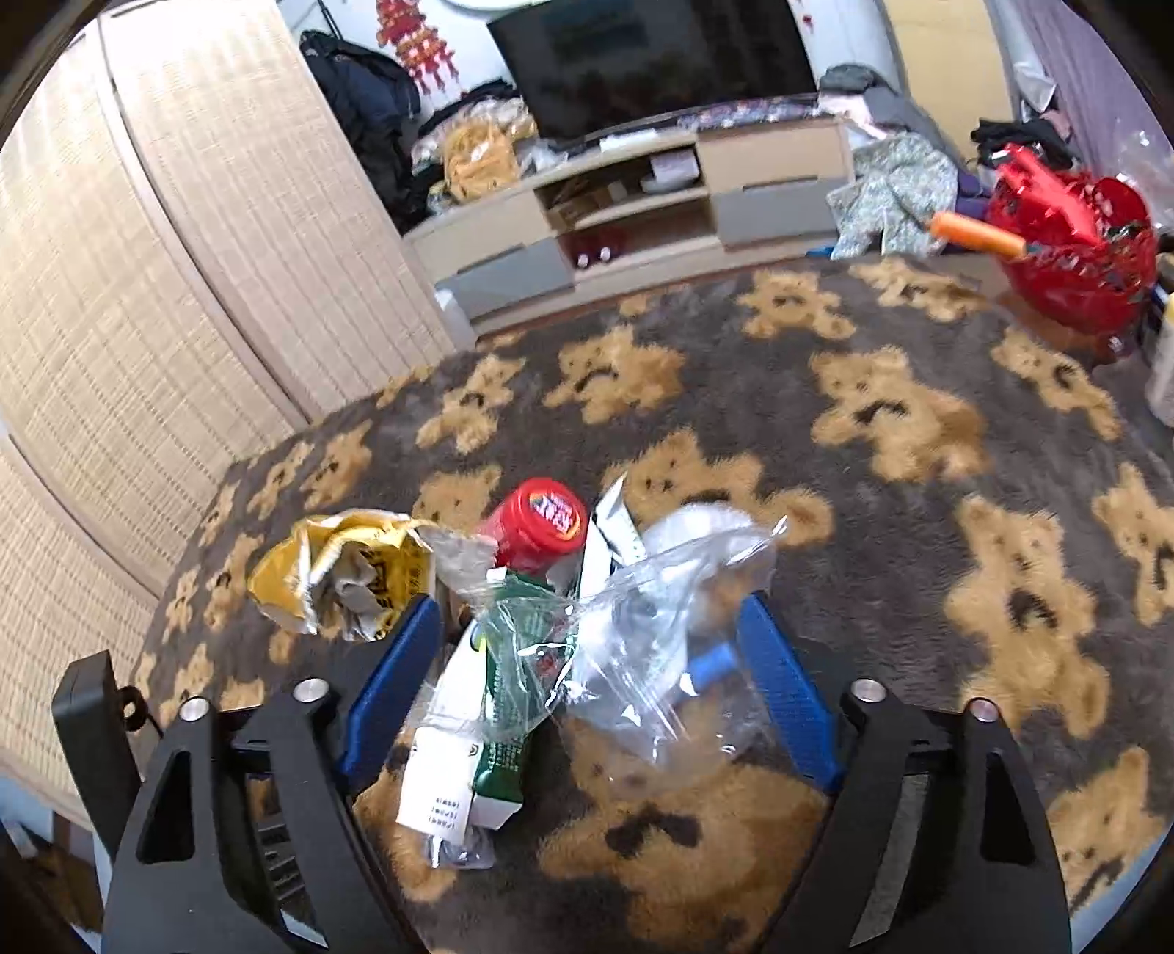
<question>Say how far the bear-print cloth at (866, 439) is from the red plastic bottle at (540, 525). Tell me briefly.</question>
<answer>Roughly 187mm in a straight line.</answer>
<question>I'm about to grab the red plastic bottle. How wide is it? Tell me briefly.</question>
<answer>Close to 42mm.</answer>
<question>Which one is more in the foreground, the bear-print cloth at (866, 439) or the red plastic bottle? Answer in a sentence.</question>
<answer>The red plastic bottle sits closer.</answer>
